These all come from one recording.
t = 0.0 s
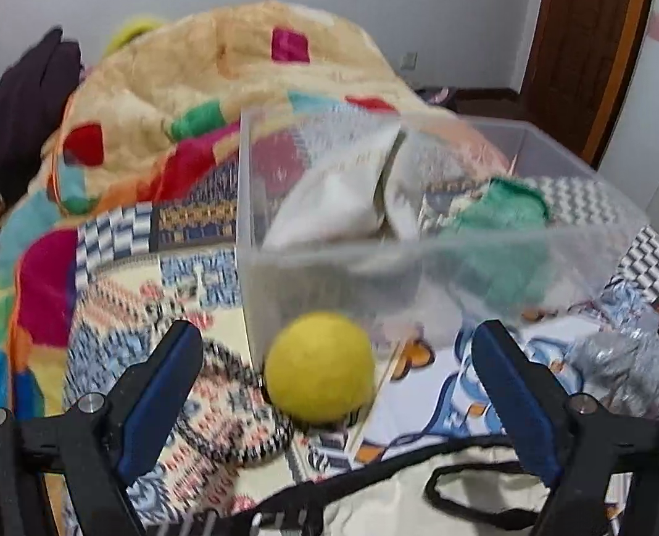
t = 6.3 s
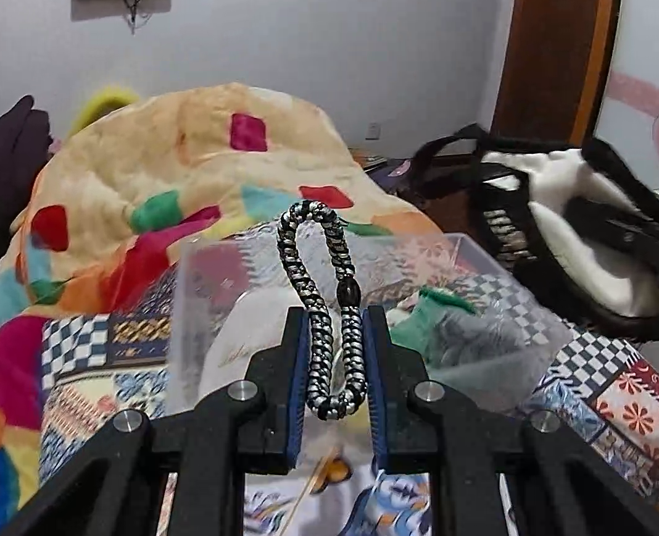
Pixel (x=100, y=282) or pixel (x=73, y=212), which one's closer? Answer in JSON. {"result": "pixel (x=100, y=282)"}
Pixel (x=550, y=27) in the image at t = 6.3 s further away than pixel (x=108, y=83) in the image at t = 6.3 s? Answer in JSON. {"result": true}
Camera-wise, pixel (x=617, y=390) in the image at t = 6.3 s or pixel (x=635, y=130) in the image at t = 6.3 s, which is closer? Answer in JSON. {"result": "pixel (x=617, y=390) in the image at t = 6.3 s"}
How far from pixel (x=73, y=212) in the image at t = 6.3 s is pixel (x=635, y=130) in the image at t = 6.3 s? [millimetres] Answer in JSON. {"result_mm": 1549}
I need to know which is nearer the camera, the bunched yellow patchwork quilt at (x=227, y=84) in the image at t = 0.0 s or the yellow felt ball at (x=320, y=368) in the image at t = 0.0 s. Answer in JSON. {"result": "yellow felt ball"}
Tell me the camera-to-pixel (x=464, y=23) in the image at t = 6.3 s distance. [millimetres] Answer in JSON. {"result_mm": 1719}
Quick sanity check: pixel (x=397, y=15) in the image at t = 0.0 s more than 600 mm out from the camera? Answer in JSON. {"result": true}
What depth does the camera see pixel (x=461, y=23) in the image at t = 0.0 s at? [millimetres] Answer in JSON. {"result_mm": 1642}
